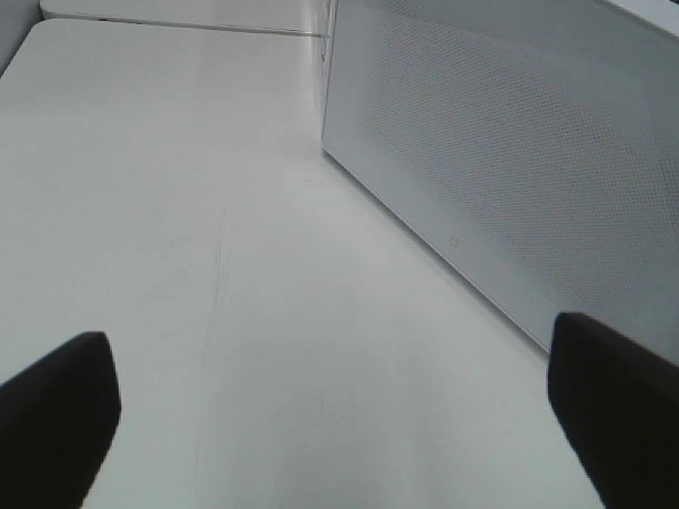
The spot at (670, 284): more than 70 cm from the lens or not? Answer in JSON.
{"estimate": false}
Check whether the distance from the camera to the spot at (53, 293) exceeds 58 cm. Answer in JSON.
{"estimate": false}
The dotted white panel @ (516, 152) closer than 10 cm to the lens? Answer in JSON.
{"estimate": false}
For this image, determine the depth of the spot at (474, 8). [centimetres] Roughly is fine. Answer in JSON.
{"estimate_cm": 33}
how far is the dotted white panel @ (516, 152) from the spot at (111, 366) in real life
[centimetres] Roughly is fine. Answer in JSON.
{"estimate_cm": 30}
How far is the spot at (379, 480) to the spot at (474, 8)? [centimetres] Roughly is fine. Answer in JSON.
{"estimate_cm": 30}
